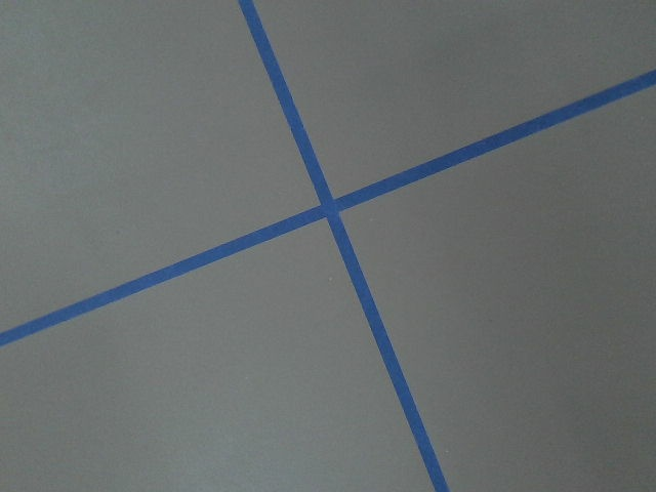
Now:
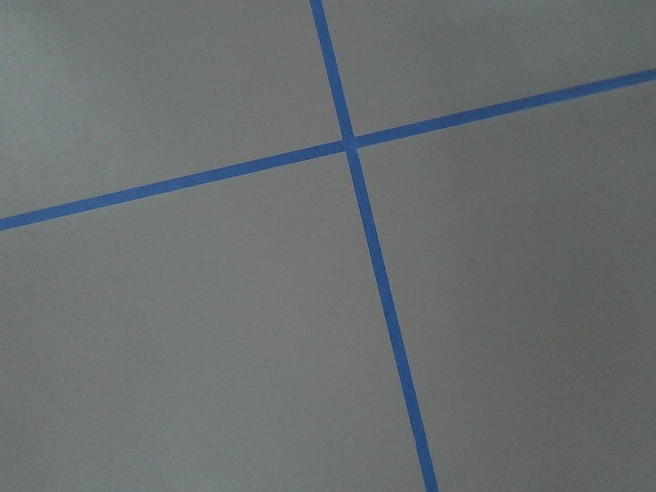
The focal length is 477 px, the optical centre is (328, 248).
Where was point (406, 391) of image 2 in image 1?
[429, 466]
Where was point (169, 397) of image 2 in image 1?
out of view
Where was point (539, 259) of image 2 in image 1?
[561, 307]
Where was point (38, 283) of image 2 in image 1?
[34, 401]
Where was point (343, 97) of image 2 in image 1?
[315, 157]
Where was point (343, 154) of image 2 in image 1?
[324, 220]
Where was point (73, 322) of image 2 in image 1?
[76, 435]
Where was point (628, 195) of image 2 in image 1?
out of view
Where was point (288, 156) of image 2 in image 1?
[265, 232]
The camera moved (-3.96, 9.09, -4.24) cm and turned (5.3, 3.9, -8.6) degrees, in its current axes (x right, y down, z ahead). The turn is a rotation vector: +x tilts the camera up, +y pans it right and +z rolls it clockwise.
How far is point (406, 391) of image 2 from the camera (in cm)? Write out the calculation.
Same point in image 1: (429, 466)
Lens distortion: small
Without the rotation = (429, 466) rotated by (-5.3, -3.9, 8.6) degrees = (361, 530)
Disparity in y = 530 - 391 = 139 px
Pixels from centre = 530 - 248 = 282 px
Depth = (focal length * move down - pixels from centre * move ahead) / disparity = (477 * 9.09 - 282 * (-4.24)) / 139 = (4335.93 - (-1195.68)) / 139 = 5531.61 / 139 = 39.8 cm
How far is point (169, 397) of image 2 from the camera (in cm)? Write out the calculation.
Same point in image 1: out of view, so can't triangulate
Depth by eye ~ 39.7 cm
